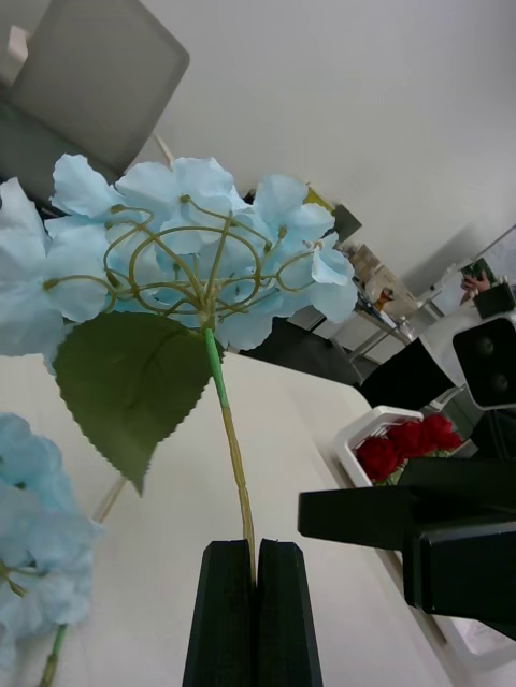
**How far off is point (x=117, y=37) from whoever took this picture?**
about 1.32 metres

**What depth would a depth sensor at the camera report for point (x=468, y=229)?**
about 3.38 metres

**What is the depth value of point (x=466, y=477)?**
about 0.18 metres

**Is point (x=86, y=78) further back in the scene than point (x=88, y=509)?**
yes

**Please estimate how far point (x=88, y=509) lies from point (x=466, y=477).**
about 0.28 metres

